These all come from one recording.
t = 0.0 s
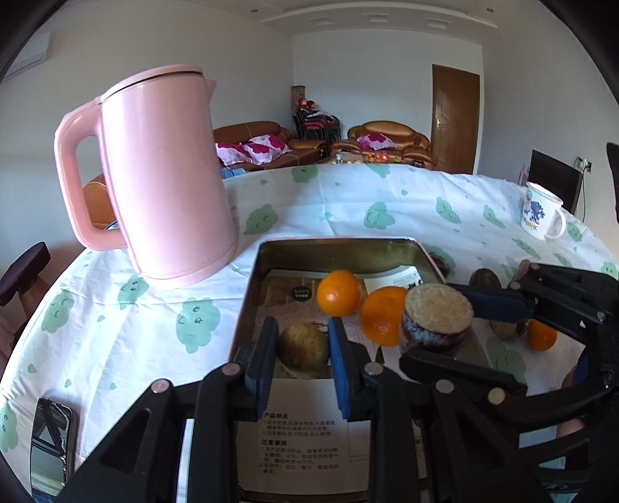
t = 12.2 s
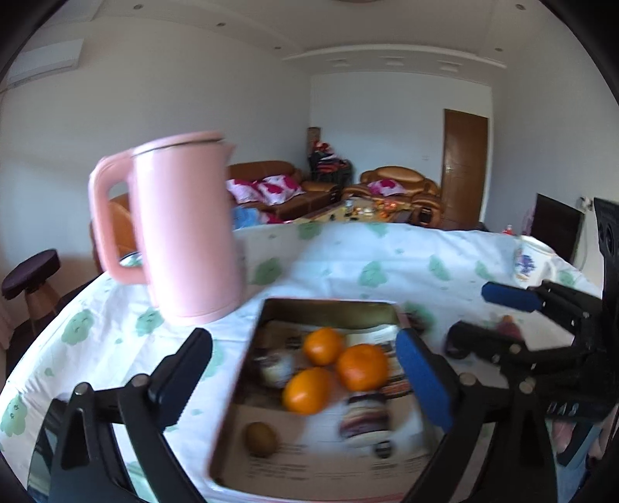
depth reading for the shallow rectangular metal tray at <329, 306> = 0.254 m
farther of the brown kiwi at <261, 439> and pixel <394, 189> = Pixel <394, 189>
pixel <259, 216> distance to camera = 1.575 m
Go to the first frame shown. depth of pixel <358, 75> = 3.095 m
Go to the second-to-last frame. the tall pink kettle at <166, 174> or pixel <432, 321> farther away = The tall pink kettle at <166, 174>
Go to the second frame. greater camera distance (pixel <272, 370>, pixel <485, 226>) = Pixel <485, 226>
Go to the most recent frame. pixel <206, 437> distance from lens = 0.145 m
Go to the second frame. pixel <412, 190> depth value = 3.321 m
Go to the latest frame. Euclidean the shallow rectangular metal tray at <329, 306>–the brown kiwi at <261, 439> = 0.157 m
